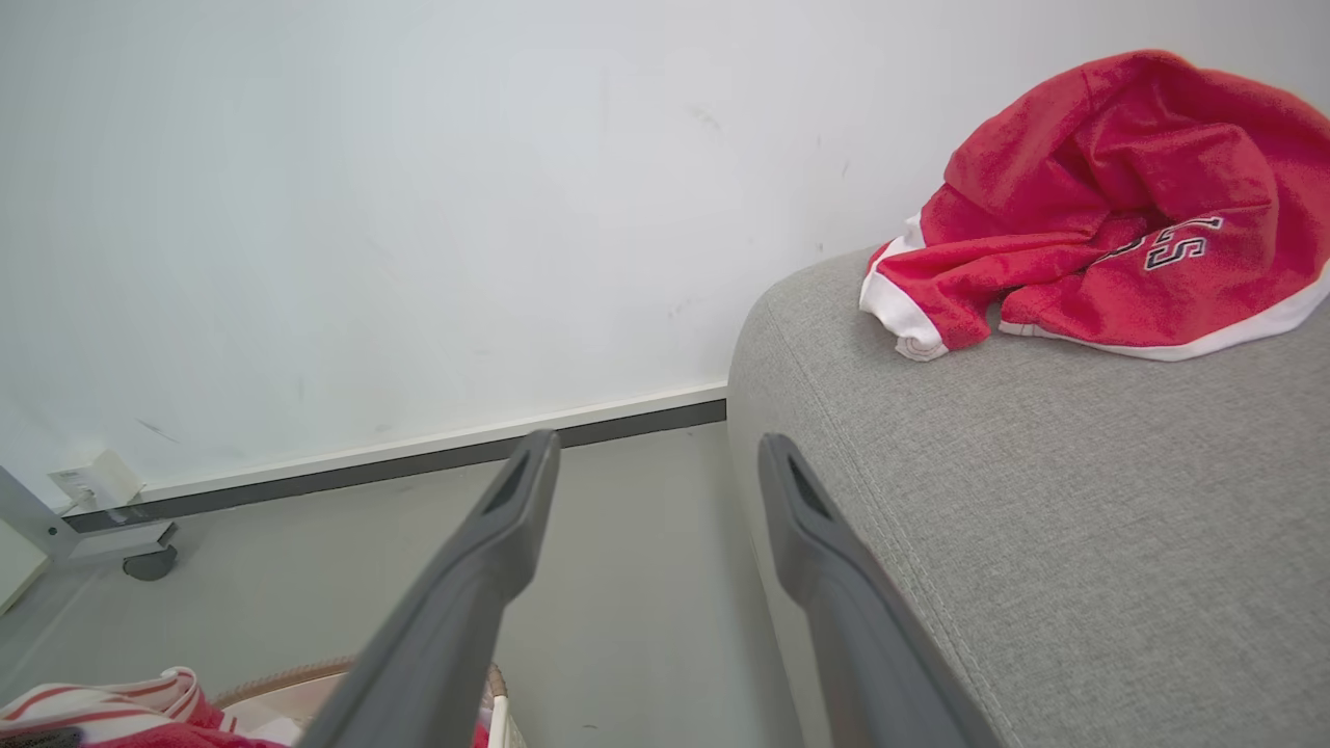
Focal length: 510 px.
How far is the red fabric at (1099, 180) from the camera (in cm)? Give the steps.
Physical size: about 12.8 cm
Endpoints: (1097, 61), (1102, 343)
Apparent size = sqrt((1102 - 1097)^2 + (343 - 61)^2) = 282 px
Depth = focal length * physical size / apparent size = 510 * 12.8 / 282 = 23.1 cm
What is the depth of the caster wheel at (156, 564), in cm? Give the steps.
Physical size: about 7.2 cm
Endpoints: (126, 573), (176, 559)
Apparent size = sqrt((176 - 126)^2 + (573 - 559)^2) = 52 px
Depth = focal length * physical size / apparent size = 510 * 7.2 / 52 = 70.6 cm
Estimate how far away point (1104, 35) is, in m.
0.525
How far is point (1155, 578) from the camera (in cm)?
16.2
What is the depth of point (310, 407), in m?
0.749
